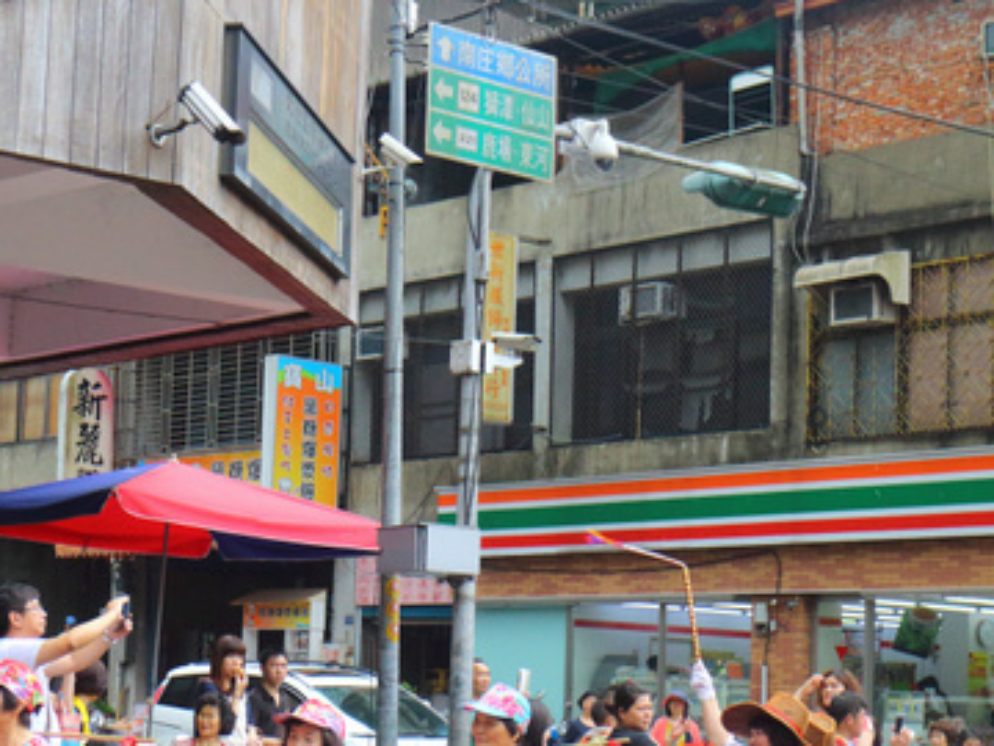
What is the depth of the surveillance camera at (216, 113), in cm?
790.2
